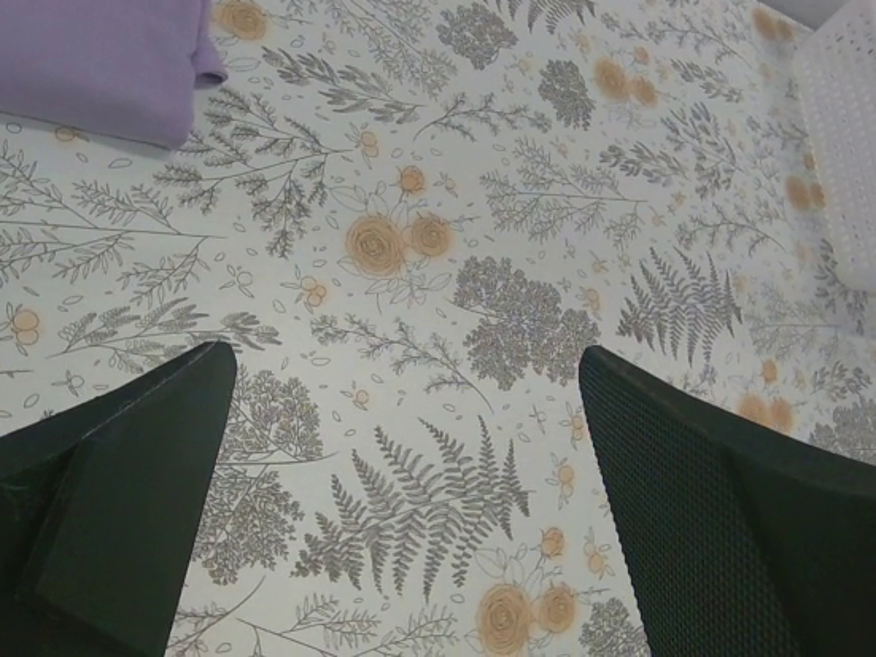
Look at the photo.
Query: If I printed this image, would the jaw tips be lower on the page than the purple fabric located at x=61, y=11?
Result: yes
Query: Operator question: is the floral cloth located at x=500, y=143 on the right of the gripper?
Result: yes
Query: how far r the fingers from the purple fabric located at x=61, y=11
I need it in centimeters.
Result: 29 cm
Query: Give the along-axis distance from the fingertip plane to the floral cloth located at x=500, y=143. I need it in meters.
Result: 0.29 m
